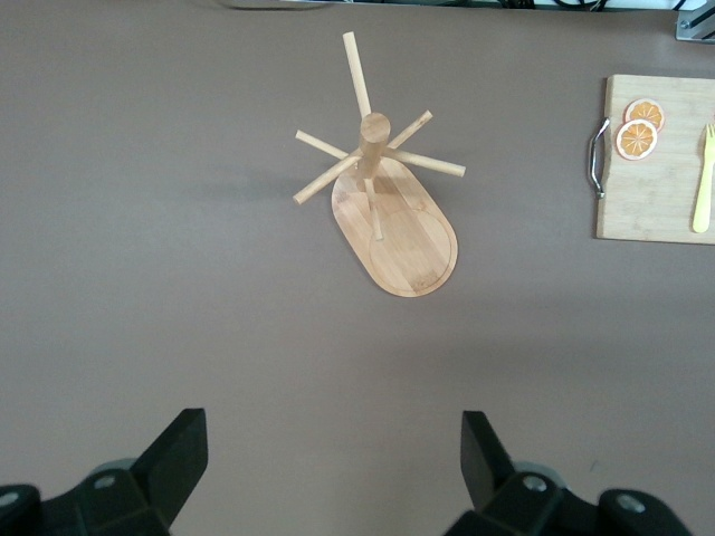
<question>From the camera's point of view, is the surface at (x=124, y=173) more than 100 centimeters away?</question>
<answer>nope</answer>
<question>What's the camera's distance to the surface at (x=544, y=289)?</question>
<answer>64.9 centimeters</answer>
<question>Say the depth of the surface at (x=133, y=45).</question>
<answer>61.5 centimeters</answer>
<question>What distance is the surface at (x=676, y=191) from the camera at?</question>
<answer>63.2 centimeters</answer>
